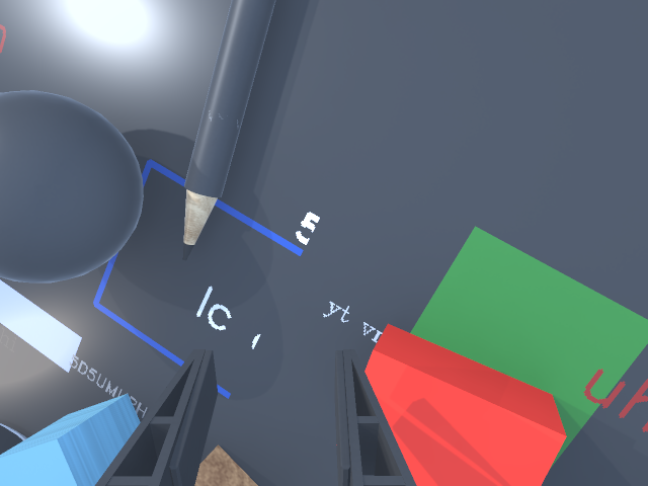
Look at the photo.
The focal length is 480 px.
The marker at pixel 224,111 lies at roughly 14.4 cm from the camera.
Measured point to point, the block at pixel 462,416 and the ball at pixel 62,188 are 11.8 cm apart.
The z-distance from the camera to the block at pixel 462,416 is 12.4 cm.
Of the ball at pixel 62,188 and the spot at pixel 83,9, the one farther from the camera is the spot at pixel 83,9.
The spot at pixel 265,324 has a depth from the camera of 16.3 cm.
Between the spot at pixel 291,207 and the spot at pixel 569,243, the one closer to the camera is the spot at pixel 569,243.
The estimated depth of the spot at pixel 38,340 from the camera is 19.4 cm.
